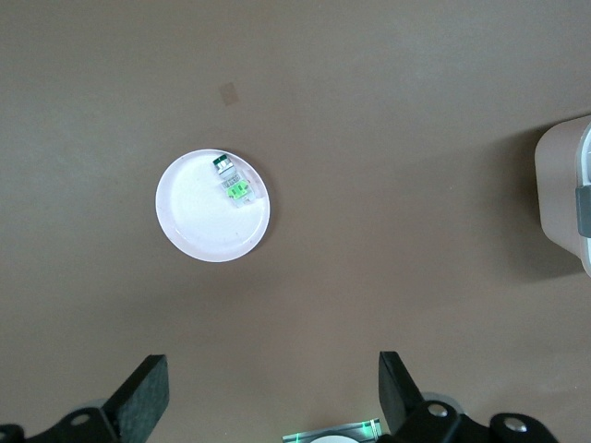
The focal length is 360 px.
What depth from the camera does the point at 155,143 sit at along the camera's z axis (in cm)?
57.2

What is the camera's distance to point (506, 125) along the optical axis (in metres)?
0.550

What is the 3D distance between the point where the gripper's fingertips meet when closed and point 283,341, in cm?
50.8

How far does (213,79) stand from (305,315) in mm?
418

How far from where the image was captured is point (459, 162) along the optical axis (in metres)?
0.566

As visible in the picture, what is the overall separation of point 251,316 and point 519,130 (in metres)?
0.535

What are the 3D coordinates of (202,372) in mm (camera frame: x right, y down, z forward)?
(-180, 277, 671)

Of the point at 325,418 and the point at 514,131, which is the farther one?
the point at 325,418

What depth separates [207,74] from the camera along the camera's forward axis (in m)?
0.545

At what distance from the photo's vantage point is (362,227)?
595 millimetres

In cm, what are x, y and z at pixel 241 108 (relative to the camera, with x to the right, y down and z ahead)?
(-8.8, -18.2, 55.5)

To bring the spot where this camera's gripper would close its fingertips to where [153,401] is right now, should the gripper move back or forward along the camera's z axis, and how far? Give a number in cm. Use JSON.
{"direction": "back", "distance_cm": 2.9}

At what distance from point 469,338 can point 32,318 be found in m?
0.797

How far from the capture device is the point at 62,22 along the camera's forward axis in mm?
534

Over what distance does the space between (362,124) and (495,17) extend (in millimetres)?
240

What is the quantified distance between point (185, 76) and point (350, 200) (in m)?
0.323

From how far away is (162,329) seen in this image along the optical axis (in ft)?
2.138

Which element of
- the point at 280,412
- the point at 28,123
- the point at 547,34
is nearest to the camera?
the point at 547,34

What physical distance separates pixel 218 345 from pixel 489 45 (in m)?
0.663

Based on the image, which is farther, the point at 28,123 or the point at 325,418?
the point at 325,418

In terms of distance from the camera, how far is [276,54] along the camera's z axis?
21.08 inches

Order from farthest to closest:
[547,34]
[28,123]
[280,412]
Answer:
[280,412] → [28,123] → [547,34]

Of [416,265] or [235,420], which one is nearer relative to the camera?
[416,265]

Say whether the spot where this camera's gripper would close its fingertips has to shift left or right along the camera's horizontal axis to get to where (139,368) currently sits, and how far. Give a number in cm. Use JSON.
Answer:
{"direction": "left", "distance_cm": 5.0}

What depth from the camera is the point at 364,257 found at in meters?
0.607

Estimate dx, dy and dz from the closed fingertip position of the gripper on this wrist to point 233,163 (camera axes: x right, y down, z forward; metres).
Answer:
(-0.093, -0.160, 0.403)

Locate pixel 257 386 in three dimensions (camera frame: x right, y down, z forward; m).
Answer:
(-0.078, 0.304, 0.675)
